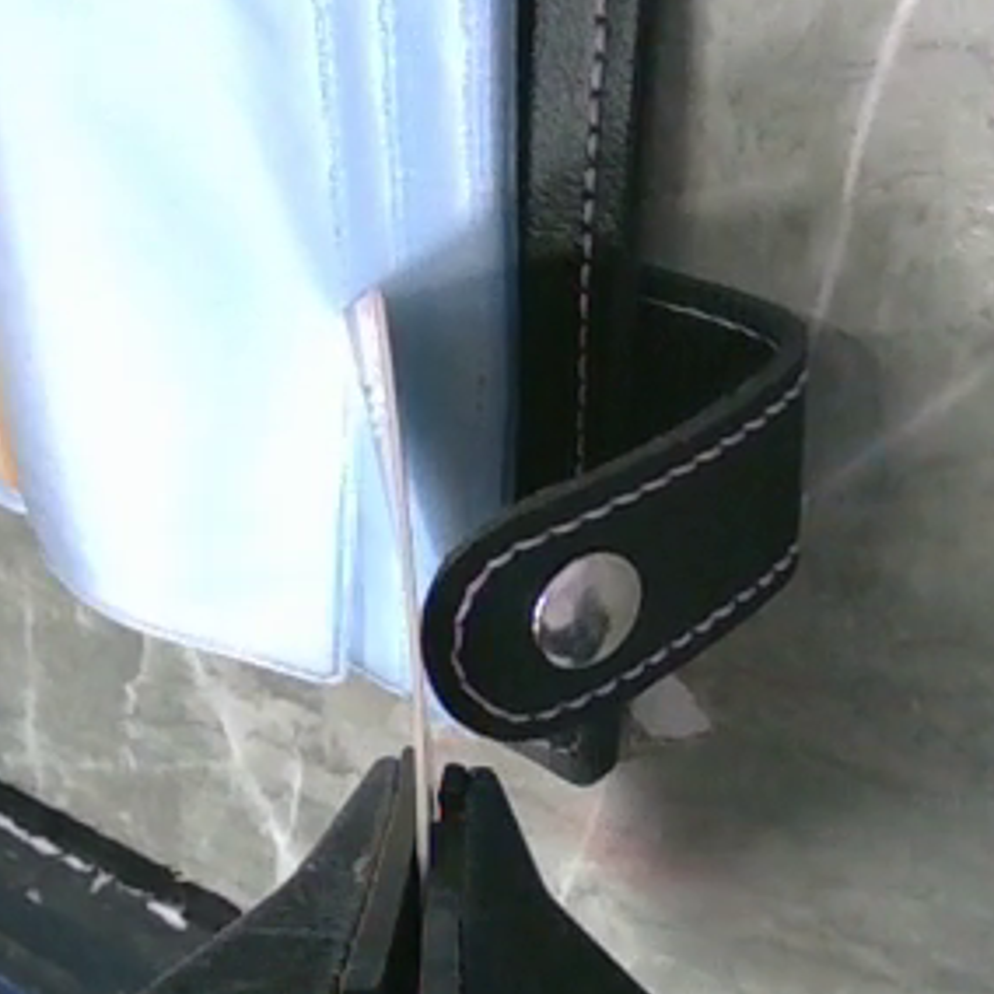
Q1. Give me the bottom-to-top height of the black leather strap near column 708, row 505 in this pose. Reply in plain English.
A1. It stands 1.6 inches high.

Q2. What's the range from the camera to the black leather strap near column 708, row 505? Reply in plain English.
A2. I'd estimate 5.0 inches.

